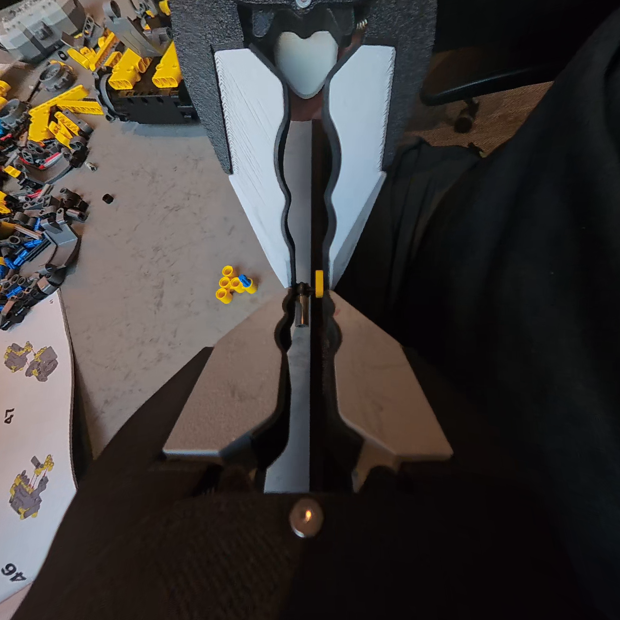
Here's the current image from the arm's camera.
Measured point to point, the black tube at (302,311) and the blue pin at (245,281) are five centimetres apart.
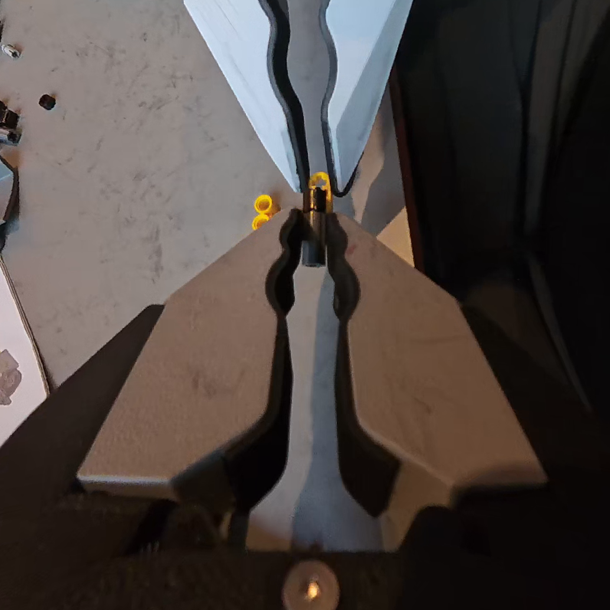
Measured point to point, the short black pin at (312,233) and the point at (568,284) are thirteen centimetres apart.
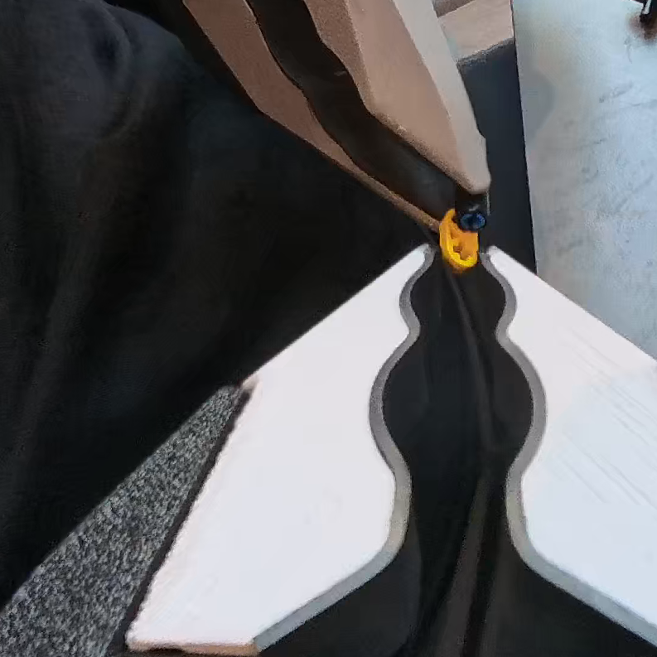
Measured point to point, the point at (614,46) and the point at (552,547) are twenty centimetres apart.
